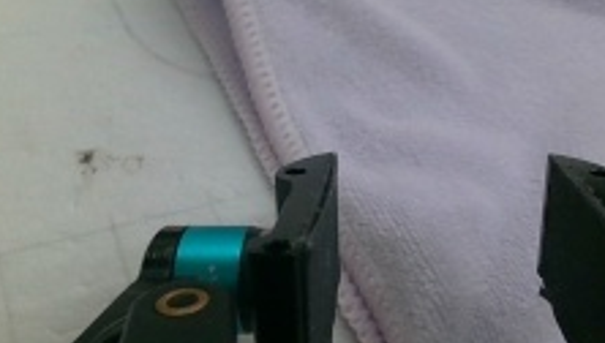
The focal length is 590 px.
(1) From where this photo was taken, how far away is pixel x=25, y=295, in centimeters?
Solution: ~11.0 cm.
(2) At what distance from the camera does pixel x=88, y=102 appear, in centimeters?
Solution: ~13.9 cm.
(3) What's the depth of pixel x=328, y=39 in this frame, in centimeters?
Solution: ~16.3 cm.
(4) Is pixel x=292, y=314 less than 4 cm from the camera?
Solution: No.
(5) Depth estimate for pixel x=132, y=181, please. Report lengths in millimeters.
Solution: ~129 mm.
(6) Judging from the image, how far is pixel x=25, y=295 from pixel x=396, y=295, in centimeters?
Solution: ~6.5 cm.
